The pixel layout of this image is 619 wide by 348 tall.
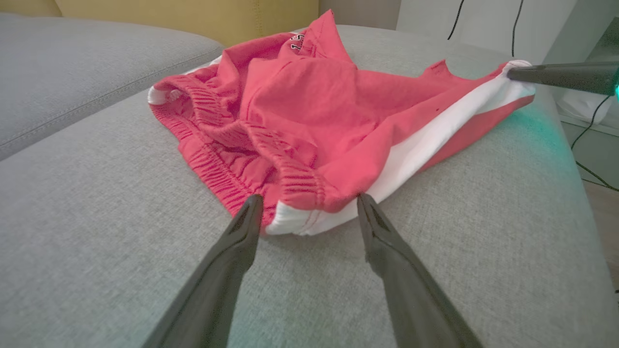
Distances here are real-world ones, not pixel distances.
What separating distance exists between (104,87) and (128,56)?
9.5 centimetres

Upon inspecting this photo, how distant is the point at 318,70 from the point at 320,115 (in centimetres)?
3.2

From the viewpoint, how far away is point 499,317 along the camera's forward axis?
109mm

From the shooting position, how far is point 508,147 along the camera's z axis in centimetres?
19.7

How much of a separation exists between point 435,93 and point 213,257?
0.712 ft

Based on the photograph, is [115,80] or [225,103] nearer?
[225,103]

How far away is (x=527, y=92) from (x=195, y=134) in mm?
302

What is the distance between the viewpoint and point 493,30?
2.251ft

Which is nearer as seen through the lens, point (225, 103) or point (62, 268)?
point (62, 268)

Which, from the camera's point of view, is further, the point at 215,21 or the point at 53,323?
the point at 215,21

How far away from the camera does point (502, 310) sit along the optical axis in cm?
11.1

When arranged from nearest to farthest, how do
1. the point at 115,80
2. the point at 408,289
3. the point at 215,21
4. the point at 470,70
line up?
the point at 408,289 → the point at 470,70 → the point at 115,80 → the point at 215,21

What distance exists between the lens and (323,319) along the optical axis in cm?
10.0

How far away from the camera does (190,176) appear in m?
0.153

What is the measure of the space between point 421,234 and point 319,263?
0.199 ft

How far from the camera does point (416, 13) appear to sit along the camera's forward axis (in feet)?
2.496

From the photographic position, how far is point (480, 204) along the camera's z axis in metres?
0.150

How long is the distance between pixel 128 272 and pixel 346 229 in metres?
0.110

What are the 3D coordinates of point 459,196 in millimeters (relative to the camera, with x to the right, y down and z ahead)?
(97, 8, 151)

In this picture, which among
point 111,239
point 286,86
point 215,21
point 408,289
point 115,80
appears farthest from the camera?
point 215,21

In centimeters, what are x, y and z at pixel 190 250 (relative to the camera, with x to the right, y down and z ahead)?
(-6.0, 3.3, 11.8)

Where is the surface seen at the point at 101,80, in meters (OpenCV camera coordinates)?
(-0.348, -0.174, 0.379)

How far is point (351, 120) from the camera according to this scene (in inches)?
6.87
